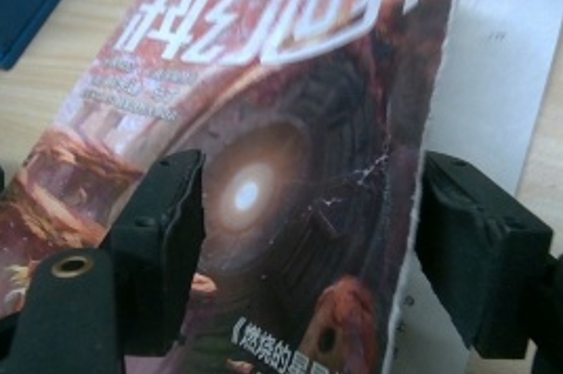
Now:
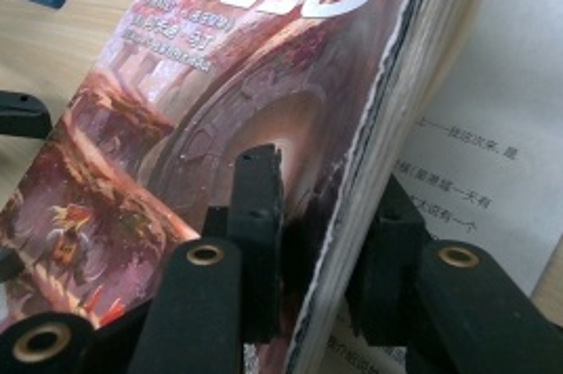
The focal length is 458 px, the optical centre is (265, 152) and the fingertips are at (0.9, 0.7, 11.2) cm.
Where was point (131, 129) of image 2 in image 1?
[98, 180]
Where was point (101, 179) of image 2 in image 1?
[67, 232]
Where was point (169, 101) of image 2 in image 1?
[137, 151]
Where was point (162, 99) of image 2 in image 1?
[130, 150]
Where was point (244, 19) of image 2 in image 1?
[207, 73]
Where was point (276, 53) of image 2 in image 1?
[240, 96]
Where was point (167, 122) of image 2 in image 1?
[135, 170]
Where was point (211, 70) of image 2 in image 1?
[177, 118]
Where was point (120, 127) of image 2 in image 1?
[86, 179]
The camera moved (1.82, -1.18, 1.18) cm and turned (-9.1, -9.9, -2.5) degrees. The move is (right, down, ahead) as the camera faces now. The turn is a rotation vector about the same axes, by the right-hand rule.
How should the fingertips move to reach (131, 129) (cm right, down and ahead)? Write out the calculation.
Same point in image 1: (98, 180)
Lens distortion: small
With the camera's turn undone = (98, 180) rotated by (9.1, 9.9, 2.5) degrees = (183, 102)
Disparity in x = 183 − 131 = 52 px
Pixels from centre = 183 − 265 = -82 px
Depth = (focal length × move right − pixels from centre × move ahead) / disparity = (458 × 1.82 − (-82) × 1.18) / 52 = (833.56 − (-96.76)) / 52 = 930.32 / 52 = 17.9 cm
Right of the camera = (x − centre x) × depth / focal length = (131 − 265) × 17.9 / 458 = -5.2 cm
Down from the camera = (y − centre y) × depth / focal length = (129 − 152) × 17.9 / 458 = -0.9 cm
From the fingertips = (right, down, depth) − fingertips = (-5.2, -0.9, 17.9) − (0.9, 0.7, 11.2) = (-6.1, -1.6, 6.7) cm
Between the fingers? no
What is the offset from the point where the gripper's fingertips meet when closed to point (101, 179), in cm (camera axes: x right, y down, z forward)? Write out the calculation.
Same point in image 1: (67, 232)
Lens distortion: small
With the camera's turn undone = (67, 232) rotated by (9.1, 9.9, 2.5) degrees = (156, 150)
Disparity in x = 156 − 101 = 55 px
Pixels from centre = 156 − 265 = -109 px
Depth = (focal length × move right − pixels from centre × move ahead) / disparity = (458 × 1.82 − (-109) × 1.18) / 55 = (833.56 − (-128.62)) / 55 = 962.18 / 55 = 17.5 cm
Right of the camera = (x − centre x) × depth / focal length = (101 − 265) × 17.5 / 458 = -6.3 cm
Down from the camera = (y − centre y) × depth / focal length = (179 − 152) × 17.5 / 458 = 1.0 cm
From the fingertips = (right, down, depth) − fingertips = (-6.3, 1.0, 17.5) − (0.9, 0.7, 11.2) = (-7.2, 0.3, 6.3) cm
Between the fingers? no
